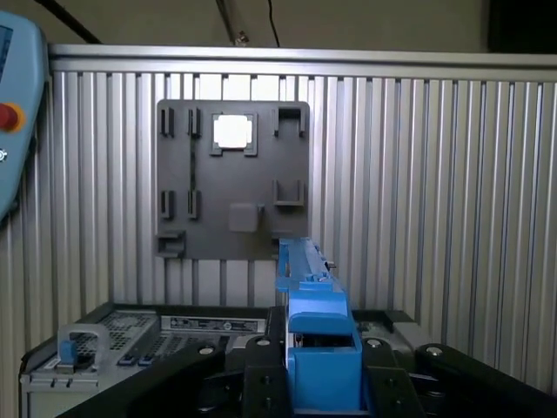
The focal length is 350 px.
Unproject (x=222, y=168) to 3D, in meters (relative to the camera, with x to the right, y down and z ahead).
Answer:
(-0.075, -0.061, 0.466)

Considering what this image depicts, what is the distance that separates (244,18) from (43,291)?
1.155 m

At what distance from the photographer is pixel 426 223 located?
47.9cm

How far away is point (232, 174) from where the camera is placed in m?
0.466

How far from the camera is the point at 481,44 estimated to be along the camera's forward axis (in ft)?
4.176

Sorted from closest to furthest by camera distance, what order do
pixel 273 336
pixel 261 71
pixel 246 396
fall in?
pixel 246 396 < pixel 273 336 < pixel 261 71

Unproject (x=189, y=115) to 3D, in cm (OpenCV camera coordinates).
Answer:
(-11.5, -12.8, 44.7)

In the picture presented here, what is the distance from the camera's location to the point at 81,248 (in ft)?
1.551

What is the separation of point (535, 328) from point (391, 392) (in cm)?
54.0

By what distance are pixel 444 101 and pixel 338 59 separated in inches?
6.27

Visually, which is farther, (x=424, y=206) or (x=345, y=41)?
(x=345, y=41)

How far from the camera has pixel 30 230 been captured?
1.546 feet

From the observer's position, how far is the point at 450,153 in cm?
47.9

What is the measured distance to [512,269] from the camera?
482mm

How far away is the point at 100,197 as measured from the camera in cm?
47.1

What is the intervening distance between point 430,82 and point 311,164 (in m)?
0.202

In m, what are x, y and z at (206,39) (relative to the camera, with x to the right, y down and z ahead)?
(-0.262, -0.640, 1.258)

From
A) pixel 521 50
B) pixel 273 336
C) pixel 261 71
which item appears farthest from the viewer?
pixel 521 50

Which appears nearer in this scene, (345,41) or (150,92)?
(150,92)

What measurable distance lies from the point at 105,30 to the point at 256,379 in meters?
1.503

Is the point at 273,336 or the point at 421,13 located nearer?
the point at 273,336

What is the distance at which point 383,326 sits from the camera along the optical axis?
44.7 cm

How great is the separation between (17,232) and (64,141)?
14.1 centimetres
